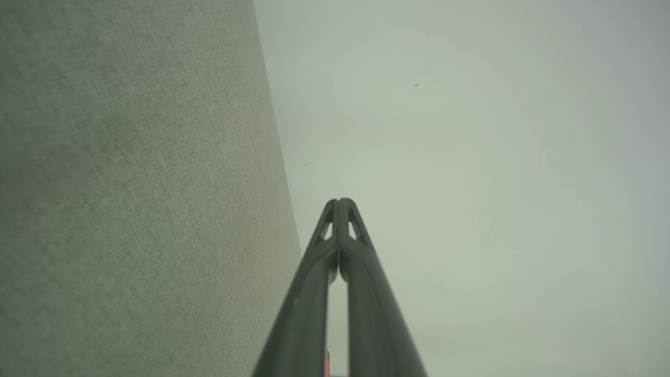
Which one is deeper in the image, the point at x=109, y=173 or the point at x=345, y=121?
point at x=345, y=121
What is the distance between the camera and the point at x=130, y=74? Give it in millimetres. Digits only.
145
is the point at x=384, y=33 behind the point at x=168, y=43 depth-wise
Yes.
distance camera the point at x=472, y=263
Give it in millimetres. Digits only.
653
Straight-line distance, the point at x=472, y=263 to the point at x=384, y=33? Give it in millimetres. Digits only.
574
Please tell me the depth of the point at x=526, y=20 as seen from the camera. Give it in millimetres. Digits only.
425
